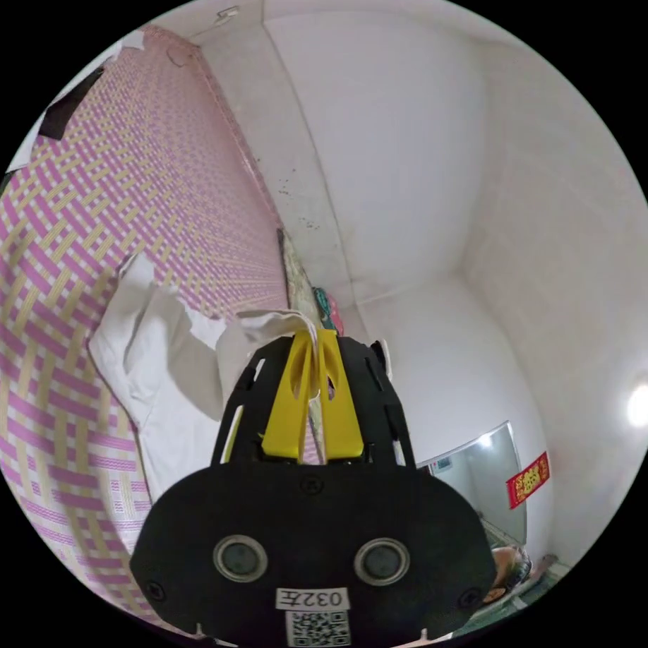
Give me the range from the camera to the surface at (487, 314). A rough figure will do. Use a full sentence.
From where the picture was taken, the surface at (487, 314) is about 2.6 m away.

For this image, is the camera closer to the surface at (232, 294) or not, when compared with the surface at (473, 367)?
Yes

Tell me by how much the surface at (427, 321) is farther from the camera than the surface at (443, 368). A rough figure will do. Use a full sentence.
Compared with the surface at (443, 368), the surface at (427, 321) is farther from the lens by 0.4 m.

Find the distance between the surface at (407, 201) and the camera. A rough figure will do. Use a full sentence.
From the viewpoint of this photo, the surface at (407, 201) is 1.9 m away.

